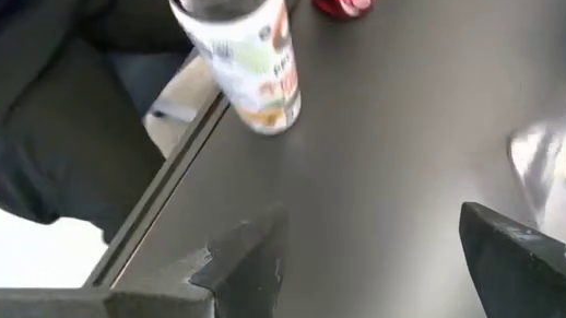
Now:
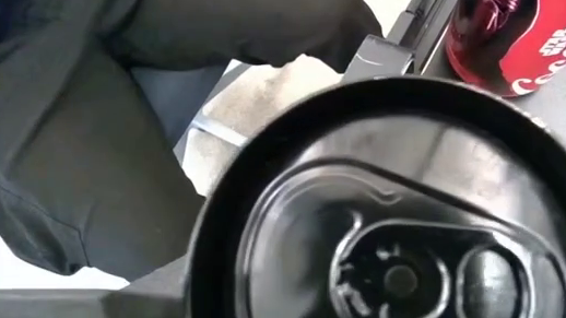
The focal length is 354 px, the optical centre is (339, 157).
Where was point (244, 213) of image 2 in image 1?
moved
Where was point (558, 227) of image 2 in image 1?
moved
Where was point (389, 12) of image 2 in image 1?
hidden
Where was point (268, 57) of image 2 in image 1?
hidden
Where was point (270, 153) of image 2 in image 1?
moved
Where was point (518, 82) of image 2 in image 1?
[343, 1]
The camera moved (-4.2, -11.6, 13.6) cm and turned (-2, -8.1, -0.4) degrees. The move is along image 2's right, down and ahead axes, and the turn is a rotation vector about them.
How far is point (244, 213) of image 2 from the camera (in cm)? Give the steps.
Same point in image 1: it moved, so can't triangulate
Estimated depth: about 7.9 cm
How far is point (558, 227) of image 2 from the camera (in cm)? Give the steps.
Same point in image 1: it moved, so can't triangulate
Estimated depth: about 7.1 cm
